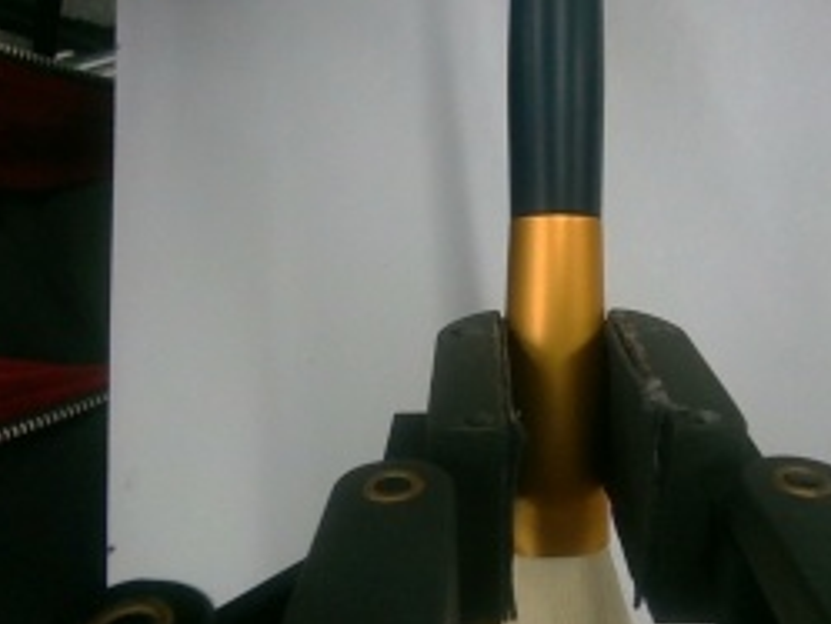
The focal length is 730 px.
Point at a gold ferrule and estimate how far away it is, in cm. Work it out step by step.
Pixel: (555, 241)
Opposite edges: (554, 215), (559, 555)
Size in the image = sqrt((559 - 554)^2 + (555 - 215)^2) = 340 px
Actual size: about 4.2 cm
Depth = focal length * actual size / size in the image = 730 * 4.2 / 340 = 9.0 cm
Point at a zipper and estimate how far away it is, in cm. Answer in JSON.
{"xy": [5, 435], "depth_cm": 22.8}
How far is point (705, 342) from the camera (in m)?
0.208
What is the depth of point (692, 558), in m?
0.078
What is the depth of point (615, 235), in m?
0.224
